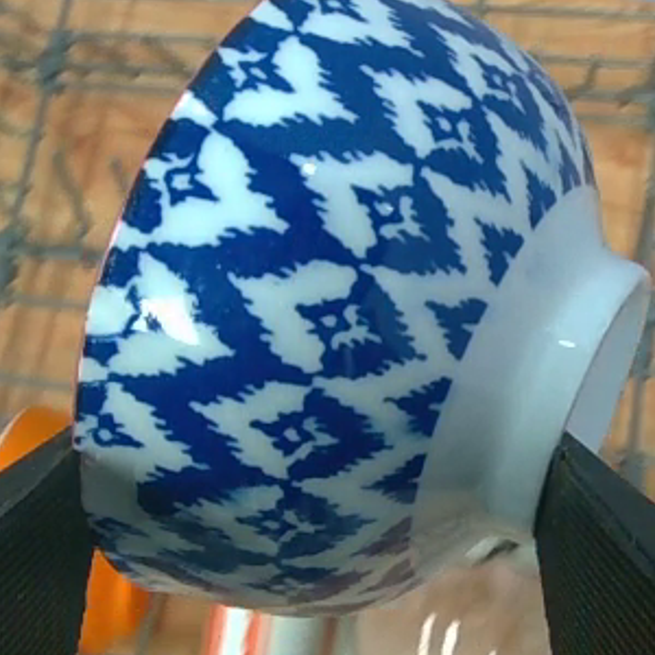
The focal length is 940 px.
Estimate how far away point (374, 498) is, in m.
0.123
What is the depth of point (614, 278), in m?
0.138
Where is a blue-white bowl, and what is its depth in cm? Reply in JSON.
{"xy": [363, 324], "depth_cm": 11.4}
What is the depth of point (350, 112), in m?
0.116
